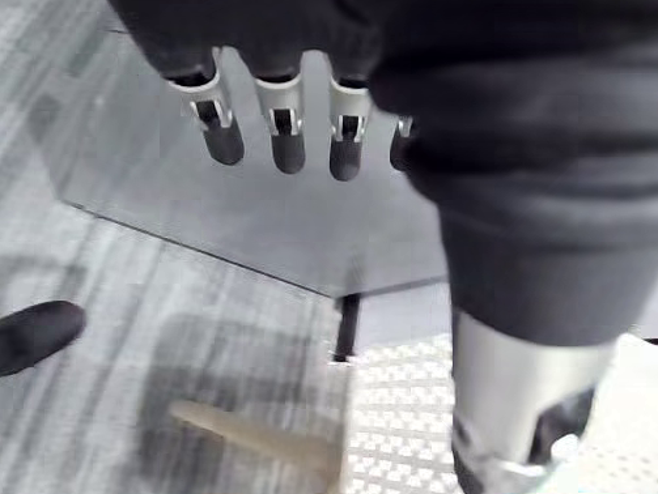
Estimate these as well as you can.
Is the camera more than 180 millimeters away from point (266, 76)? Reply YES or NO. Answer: NO
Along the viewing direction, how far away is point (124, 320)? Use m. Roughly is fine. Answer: 0.57
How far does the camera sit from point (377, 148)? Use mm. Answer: 336
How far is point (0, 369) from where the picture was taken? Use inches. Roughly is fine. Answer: 17
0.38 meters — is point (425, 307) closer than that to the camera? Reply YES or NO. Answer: NO
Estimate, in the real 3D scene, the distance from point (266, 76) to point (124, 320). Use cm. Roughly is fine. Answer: 57
